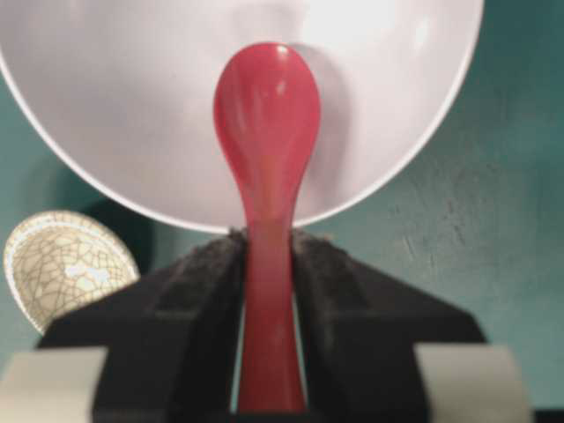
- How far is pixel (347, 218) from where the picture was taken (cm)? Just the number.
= 28.6
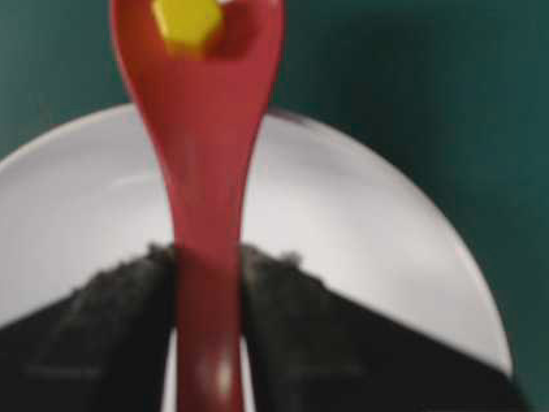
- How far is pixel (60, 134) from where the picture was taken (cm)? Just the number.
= 20.9
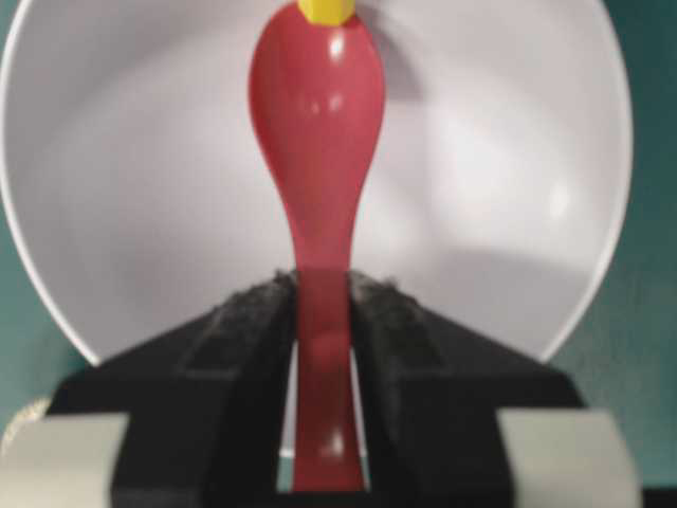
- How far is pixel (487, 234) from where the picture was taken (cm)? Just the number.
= 21.3
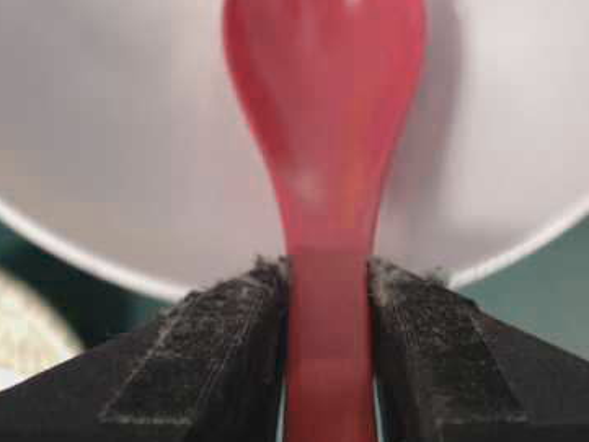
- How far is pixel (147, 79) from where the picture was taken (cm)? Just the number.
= 22.2
